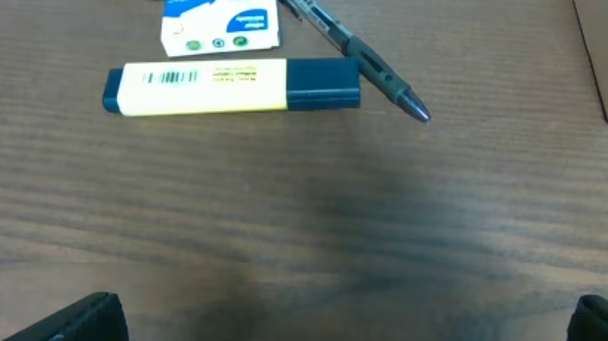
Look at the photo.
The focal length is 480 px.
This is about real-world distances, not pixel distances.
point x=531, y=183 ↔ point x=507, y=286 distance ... 49 millimeters.
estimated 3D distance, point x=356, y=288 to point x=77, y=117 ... 150 millimeters.
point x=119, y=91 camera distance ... 221 millimeters.
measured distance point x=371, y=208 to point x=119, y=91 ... 123 millimeters.
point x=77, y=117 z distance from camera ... 231 millimeters.
